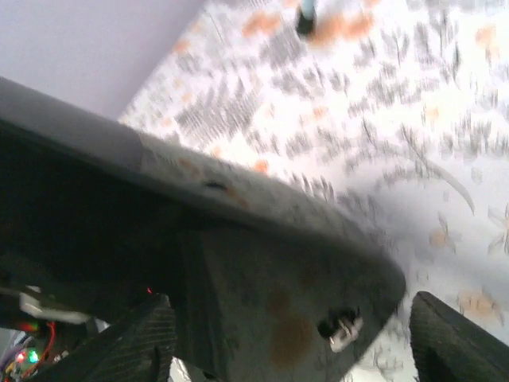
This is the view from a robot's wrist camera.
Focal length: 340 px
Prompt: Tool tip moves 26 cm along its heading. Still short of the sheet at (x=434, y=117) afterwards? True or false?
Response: false

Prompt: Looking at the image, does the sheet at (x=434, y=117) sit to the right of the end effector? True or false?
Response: true

